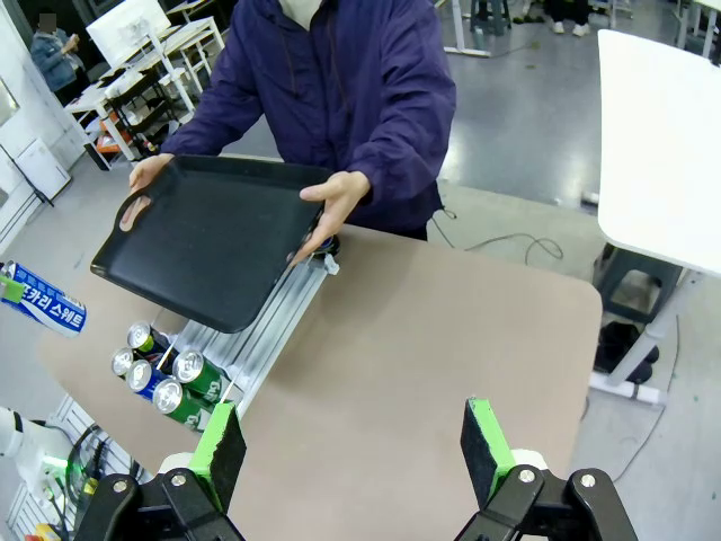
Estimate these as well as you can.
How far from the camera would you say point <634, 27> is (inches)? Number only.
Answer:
110.0
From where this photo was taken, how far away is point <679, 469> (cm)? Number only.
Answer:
105.4
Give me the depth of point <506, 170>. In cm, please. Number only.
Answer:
205.0
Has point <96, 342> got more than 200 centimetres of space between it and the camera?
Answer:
No.
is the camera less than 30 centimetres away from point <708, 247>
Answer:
No.
